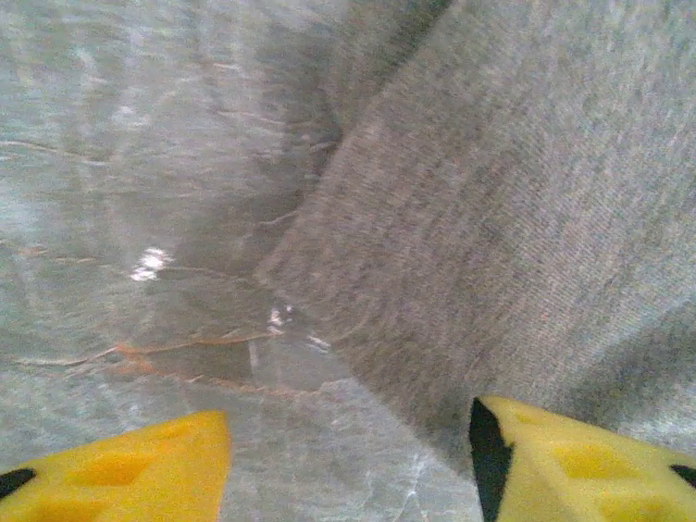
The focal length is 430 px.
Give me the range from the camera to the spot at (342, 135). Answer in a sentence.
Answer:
The distance between the lens and the spot at (342, 135) is 3.3 in.
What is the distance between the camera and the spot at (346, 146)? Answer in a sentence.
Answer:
In this image, the depth of the spot at (346, 146) is roughly 3.4 in.
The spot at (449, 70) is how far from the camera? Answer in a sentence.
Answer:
Looking through the camera, the spot at (449, 70) is about 3.2 in away.
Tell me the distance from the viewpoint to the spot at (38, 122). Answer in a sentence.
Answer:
The distance between the lens and the spot at (38, 122) is 3.3 in.
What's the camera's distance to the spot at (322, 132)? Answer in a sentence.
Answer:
The range from the camera to the spot at (322, 132) is 3.3 in.
